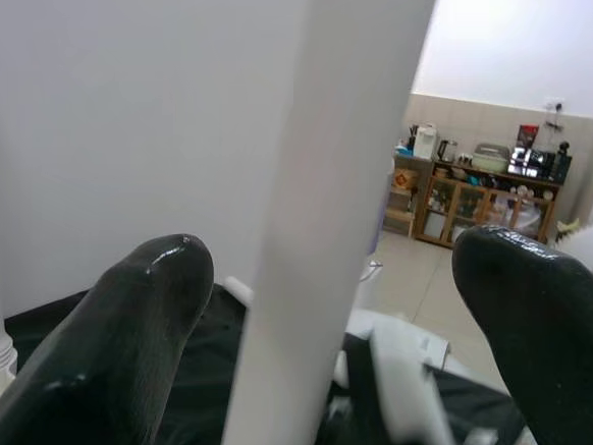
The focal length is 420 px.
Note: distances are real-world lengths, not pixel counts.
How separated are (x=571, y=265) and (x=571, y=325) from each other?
11 millimetres

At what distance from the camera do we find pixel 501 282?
8.4cm

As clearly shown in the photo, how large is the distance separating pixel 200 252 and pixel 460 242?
6.4cm

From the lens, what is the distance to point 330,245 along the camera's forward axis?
93 mm

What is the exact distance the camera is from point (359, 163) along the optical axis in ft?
0.343

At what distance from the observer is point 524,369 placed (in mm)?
77

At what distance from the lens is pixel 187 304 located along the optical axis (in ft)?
0.298

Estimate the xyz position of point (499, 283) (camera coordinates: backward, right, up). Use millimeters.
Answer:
(-85, 42, -13)

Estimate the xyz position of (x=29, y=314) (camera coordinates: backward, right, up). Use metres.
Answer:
(-0.523, -0.340, -0.117)

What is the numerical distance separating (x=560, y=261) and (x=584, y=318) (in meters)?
0.012

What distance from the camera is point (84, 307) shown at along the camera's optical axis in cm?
6.5

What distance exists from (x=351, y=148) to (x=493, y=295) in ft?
0.156

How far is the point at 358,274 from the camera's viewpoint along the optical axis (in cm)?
10.0

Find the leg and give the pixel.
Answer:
[314,177]

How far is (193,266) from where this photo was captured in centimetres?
9.2
